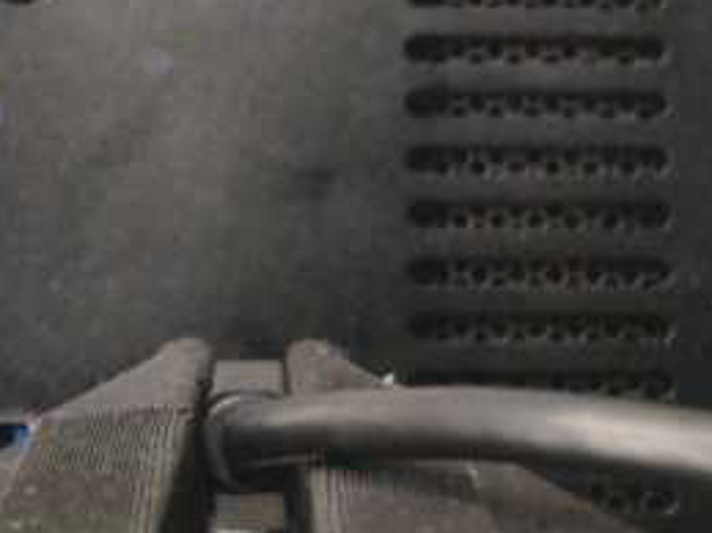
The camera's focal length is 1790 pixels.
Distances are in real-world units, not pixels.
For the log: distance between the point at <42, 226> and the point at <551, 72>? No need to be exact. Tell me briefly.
I get 6 cm.
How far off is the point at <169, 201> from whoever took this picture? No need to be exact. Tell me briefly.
20 cm.
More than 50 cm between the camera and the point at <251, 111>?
no
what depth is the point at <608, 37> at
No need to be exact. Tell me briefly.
The depth is 21 cm.
